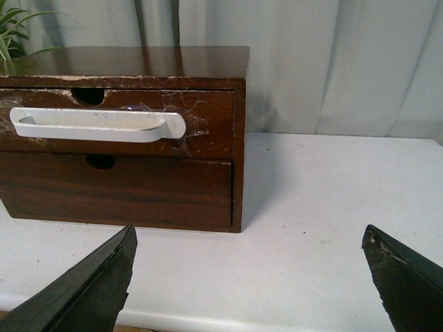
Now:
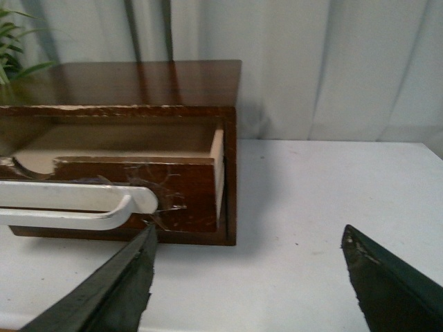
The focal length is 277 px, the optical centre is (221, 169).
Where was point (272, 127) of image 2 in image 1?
[278, 119]
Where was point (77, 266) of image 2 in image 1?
[75, 249]
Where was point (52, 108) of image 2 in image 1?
[54, 78]
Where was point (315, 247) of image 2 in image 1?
[324, 236]
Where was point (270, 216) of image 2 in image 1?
[277, 205]
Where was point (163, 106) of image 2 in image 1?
[169, 77]
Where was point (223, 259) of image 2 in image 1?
[227, 245]
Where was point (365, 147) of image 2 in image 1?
[373, 142]
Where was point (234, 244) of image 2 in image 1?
[238, 231]
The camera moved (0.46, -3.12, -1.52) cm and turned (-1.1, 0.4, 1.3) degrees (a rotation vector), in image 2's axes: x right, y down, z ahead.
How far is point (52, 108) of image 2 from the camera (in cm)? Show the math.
In image 1: (54, 78)
Lens distortion: small
Without the rotation = (54, 78) rotated by (1.1, -0.4, -1.3) degrees = (48, 76)
Parallax in y = 76 - 108 = -32 px
Pixels from centre = 76 - 169 = -93 px
Depth = (focal length * move down - pixels from centre * move ahead) / parallax = (277 * (-3.12) - (-93) * (-1.52)) / (-32) = (-864.24 - 141.36) / (-32) = -1005.6 / (-32) = 31.4 cm
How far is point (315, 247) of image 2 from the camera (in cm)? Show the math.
In image 1: (324, 236)
Lens distortion: small
Without the rotation = (324, 236) rotated by (1.1, -0.4, -1.3) degrees = (323, 228)
Parallax in y = 228 - 247 = -19 px
Pixels from centre = 228 - 169 = 59 px
Depth = (focal length * move down - pixels from centre * move ahead) / parallax = (277 * (-3.12) - 59 * (-1.52)) / (-19) = (-864.24 - (-89.68)) / (-19) = -774.56 / (-19) = 40.8 cm
